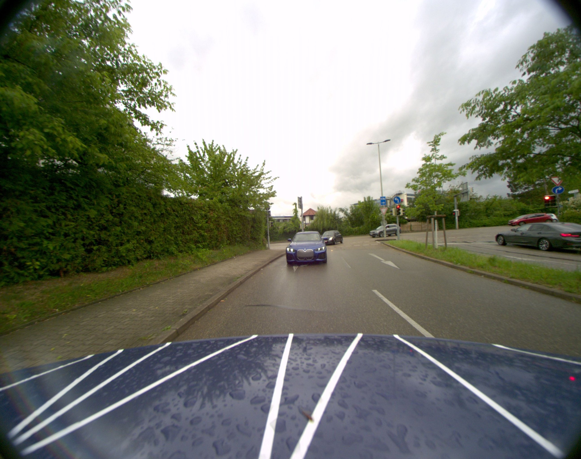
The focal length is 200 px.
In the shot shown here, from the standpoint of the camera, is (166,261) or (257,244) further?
(257,244)

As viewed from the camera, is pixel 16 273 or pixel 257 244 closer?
pixel 16 273

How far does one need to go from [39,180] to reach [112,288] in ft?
9.20

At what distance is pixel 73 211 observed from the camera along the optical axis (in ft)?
15.0

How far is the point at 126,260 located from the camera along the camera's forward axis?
579cm

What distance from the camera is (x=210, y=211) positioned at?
10.6m

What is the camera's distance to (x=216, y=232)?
10.8 meters

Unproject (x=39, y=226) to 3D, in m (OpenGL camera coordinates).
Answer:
(-4.90, 0.10, -3.97)

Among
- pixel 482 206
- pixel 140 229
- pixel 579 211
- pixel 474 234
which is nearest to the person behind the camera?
pixel 140 229

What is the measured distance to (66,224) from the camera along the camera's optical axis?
4.32 meters

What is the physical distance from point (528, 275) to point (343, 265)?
17.7ft

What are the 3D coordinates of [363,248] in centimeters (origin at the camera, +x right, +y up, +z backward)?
(545, -125, -1560)

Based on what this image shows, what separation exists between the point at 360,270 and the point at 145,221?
7.74 m

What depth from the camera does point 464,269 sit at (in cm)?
693

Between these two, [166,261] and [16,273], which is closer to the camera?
[16,273]

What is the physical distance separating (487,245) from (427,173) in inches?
346

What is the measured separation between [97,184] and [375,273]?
8.92 metres

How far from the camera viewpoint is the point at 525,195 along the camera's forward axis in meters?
45.4

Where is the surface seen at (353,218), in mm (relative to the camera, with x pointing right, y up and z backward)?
(14925, 3141, -48916)

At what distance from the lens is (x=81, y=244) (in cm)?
483

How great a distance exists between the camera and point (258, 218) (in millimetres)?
16857

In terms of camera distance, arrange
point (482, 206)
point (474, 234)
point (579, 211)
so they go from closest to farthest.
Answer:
point (579, 211)
point (474, 234)
point (482, 206)

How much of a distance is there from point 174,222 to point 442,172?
12.0m
